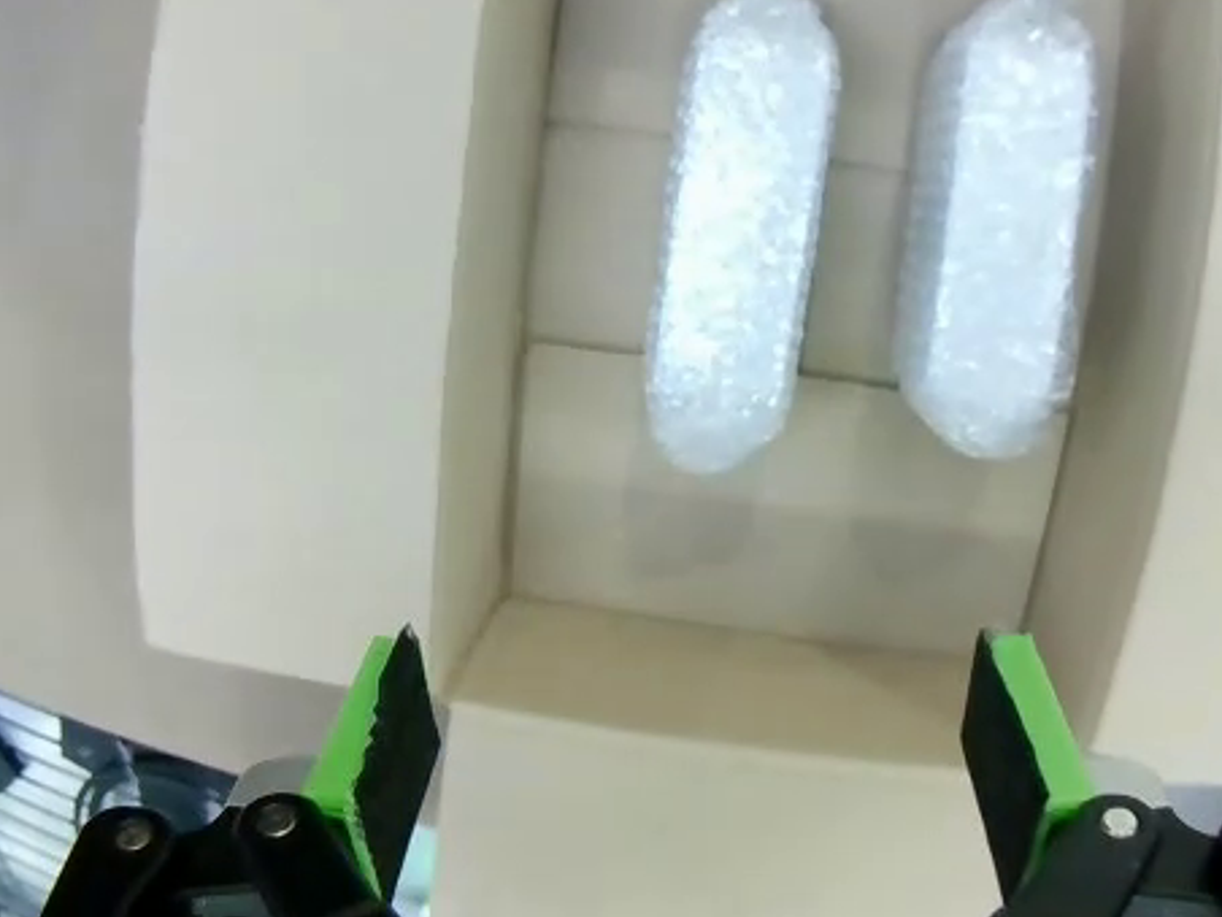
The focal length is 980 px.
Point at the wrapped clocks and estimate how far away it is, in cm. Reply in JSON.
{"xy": [742, 223], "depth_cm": 33.5}
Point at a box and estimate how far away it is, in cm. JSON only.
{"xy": [323, 247], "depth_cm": 32.0}
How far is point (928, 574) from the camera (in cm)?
43.0
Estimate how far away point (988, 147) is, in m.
0.314
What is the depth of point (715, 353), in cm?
34.4
